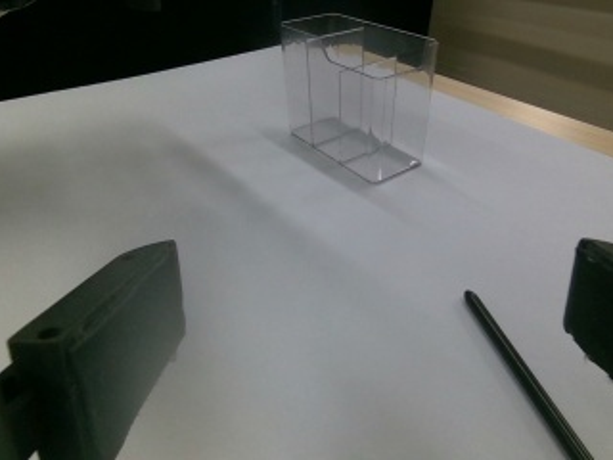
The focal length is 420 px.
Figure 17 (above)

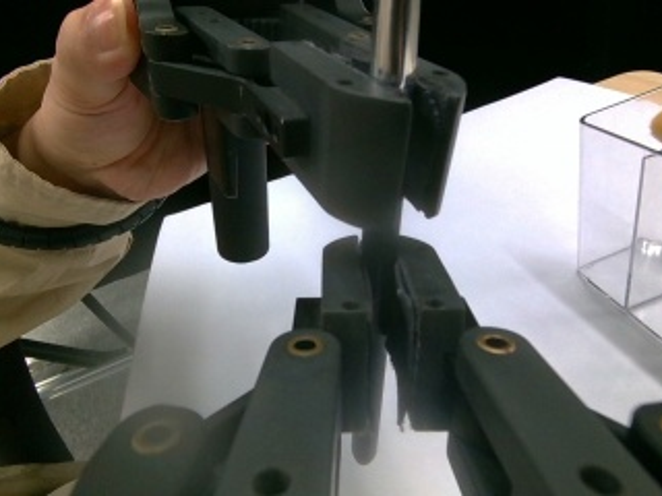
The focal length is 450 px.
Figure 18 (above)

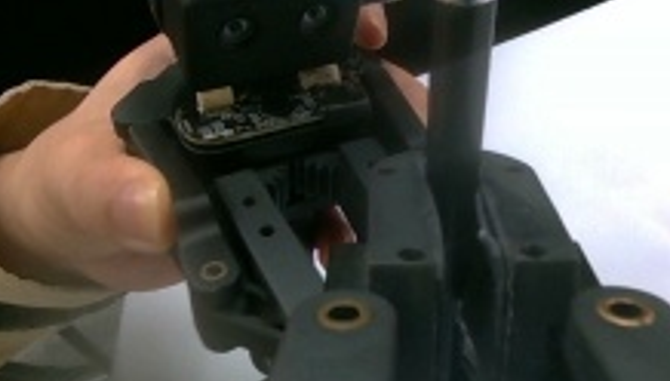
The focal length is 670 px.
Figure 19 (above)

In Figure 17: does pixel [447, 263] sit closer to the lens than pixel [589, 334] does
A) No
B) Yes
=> A
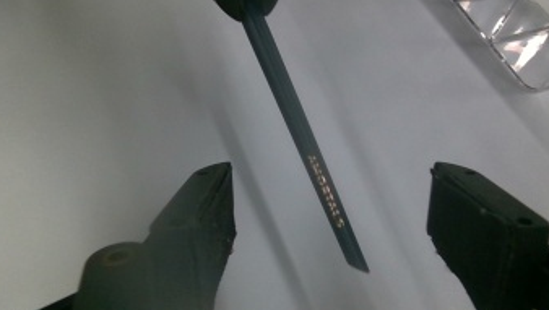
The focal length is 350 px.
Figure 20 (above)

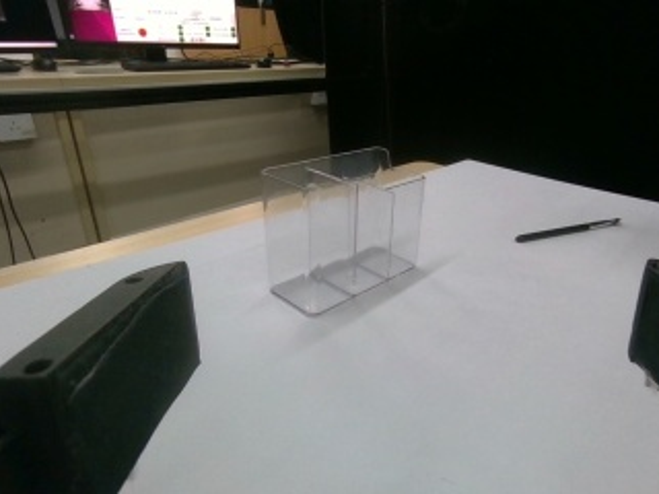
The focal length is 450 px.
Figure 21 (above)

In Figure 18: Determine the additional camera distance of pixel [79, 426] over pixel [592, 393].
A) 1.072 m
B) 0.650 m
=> A
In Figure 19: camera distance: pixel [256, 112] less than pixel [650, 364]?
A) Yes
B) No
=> B
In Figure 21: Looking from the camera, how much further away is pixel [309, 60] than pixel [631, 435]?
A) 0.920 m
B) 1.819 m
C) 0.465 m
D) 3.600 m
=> B
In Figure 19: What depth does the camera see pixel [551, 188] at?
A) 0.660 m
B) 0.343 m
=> B
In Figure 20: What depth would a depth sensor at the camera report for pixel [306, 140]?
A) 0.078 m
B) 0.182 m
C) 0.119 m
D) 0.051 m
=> C
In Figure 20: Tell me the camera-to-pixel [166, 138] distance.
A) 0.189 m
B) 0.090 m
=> A
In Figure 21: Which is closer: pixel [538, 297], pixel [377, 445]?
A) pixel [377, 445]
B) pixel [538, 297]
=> A
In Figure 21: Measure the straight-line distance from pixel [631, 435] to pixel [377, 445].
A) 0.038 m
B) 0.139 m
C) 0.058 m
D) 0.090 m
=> B
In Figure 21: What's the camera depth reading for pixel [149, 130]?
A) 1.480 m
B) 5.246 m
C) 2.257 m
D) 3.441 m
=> A
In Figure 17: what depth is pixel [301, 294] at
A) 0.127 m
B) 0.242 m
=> B
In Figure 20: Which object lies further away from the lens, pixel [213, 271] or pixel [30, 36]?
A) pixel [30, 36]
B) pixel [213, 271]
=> A
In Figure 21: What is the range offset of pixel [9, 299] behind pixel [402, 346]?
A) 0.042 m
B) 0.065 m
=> B
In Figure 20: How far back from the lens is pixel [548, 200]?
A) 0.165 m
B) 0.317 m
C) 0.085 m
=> A
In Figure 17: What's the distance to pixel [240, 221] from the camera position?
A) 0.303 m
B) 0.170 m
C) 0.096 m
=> A
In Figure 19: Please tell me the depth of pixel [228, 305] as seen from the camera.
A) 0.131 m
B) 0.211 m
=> A
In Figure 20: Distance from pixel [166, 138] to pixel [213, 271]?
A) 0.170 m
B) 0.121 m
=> B
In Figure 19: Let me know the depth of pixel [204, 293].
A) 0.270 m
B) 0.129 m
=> B
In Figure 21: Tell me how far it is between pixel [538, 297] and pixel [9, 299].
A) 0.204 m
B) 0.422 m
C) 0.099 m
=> B
